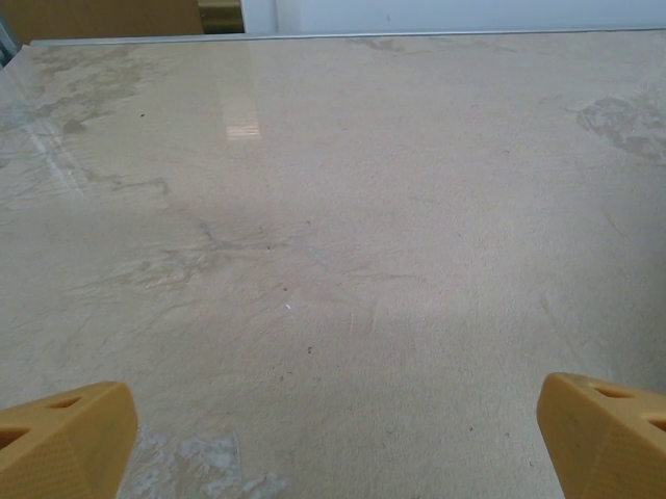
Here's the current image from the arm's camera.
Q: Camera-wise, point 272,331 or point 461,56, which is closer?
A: point 272,331
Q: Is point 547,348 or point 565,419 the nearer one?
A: point 565,419
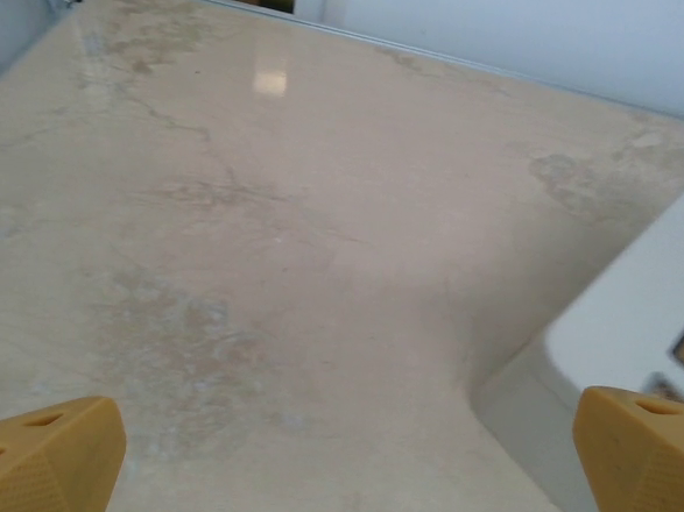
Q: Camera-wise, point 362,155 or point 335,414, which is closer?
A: point 335,414
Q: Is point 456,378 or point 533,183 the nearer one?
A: point 456,378
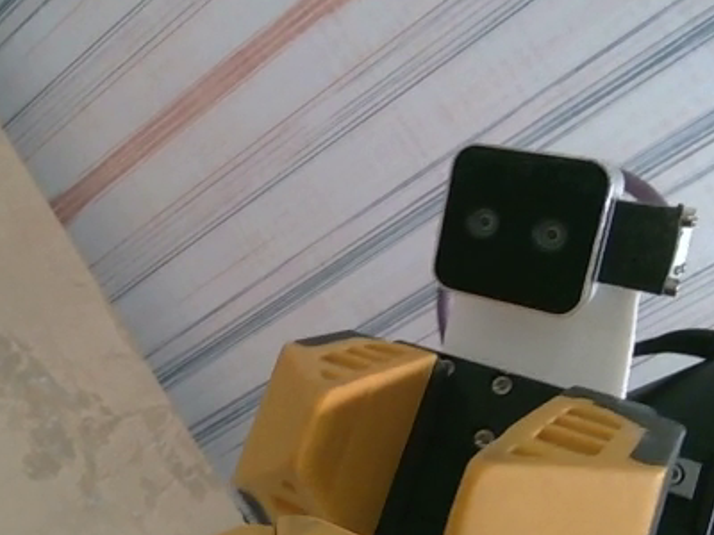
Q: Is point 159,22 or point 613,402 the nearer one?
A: point 613,402
